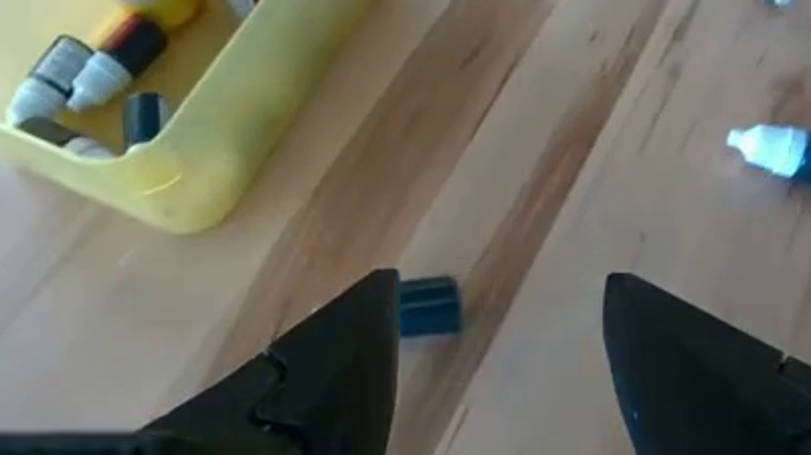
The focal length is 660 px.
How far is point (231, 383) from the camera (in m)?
0.067
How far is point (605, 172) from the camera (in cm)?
25.6
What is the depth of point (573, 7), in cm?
29.8
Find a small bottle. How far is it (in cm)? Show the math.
Location: (809, 156)
Edge pixels: (794, 179), (806, 132)
Size in the image = √((806 - 794)² + (179 - 132)²) = 49 px
Actual size ≈ 1.8 cm
Distance = focal length × actual size / size in the image = 660 × 1.8 / 49 = 24.2 cm
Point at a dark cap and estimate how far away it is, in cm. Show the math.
Location: (136, 43)
Edge pixels: (117, 62), (154, 25)
Size in the image = √((154 - 117)² + (62 - 25)²) = 52 px
Actual size ≈ 2.2 cm
Distance = focal length × actual size / size in the image = 660 × 2.2 / 52 = 27.9 cm
